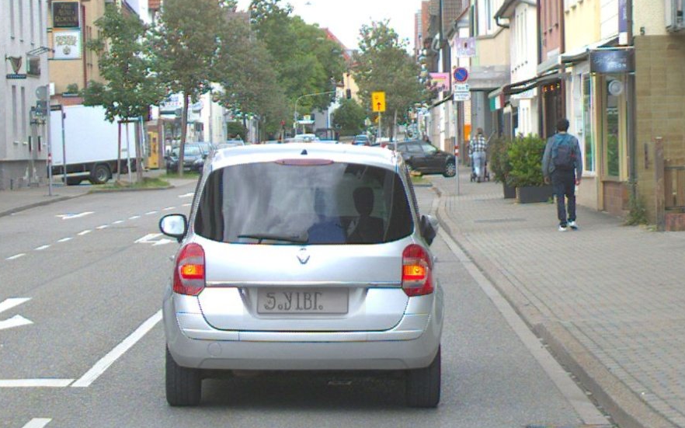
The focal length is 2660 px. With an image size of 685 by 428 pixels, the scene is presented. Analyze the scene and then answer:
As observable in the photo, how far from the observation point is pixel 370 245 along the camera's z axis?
15063 millimetres

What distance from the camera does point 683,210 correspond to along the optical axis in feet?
130

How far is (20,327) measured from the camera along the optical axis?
73.3ft

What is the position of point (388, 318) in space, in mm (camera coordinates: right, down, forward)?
(260, 582, 14987)

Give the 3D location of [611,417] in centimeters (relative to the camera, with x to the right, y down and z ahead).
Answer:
(158, 119, 1565)

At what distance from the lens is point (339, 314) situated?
15.0 meters

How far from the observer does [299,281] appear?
15.0 meters

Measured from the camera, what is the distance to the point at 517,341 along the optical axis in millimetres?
20959

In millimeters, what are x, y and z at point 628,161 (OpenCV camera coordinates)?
(5171, -934, 48063)

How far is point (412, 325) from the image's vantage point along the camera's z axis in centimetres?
1499

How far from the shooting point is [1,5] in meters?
78.3

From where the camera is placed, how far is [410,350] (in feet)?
48.9
